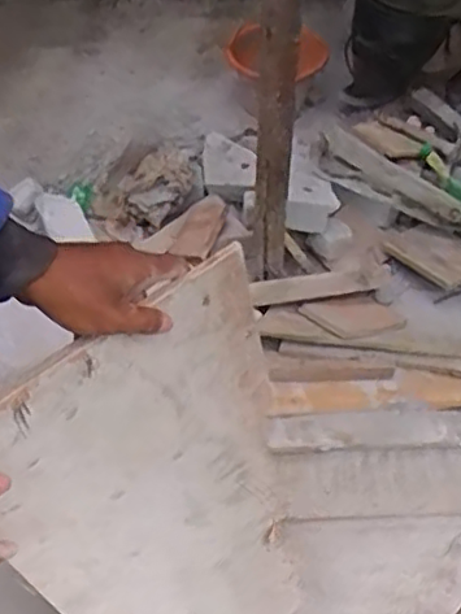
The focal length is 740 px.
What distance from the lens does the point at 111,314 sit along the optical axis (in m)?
0.534

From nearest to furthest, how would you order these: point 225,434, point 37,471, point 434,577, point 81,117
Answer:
1. point 37,471
2. point 225,434
3. point 434,577
4. point 81,117

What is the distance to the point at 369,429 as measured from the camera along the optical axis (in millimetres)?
1428

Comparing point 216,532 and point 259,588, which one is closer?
point 216,532

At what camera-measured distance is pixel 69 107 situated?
2.312 m

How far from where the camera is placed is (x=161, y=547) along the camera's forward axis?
81.0cm

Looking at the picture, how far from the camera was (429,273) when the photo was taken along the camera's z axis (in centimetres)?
169.0

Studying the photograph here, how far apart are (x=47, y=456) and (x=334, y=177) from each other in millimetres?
1256

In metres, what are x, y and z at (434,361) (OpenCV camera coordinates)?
(0.422, 0.113, 1.509)

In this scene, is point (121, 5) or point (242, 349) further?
point (121, 5)

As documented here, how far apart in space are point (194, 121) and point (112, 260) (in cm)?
175.5

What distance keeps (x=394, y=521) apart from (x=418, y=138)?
103.0cm

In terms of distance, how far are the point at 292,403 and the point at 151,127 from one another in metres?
1.070

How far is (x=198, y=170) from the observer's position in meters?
1.942

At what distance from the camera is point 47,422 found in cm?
58.5

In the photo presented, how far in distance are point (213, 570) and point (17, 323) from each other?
0.565 m

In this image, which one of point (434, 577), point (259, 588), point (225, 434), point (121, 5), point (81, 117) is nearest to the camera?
point (225, 434)

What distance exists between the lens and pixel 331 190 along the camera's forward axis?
1.702 meters

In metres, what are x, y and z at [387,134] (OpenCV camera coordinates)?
(0.405, -0.440, 1.938)

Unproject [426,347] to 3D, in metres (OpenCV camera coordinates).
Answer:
(0.409, 0.084, 1.523)

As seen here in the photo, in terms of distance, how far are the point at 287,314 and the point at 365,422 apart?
0.294m

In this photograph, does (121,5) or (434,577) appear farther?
(121,5)

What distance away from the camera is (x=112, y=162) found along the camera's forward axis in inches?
82.54
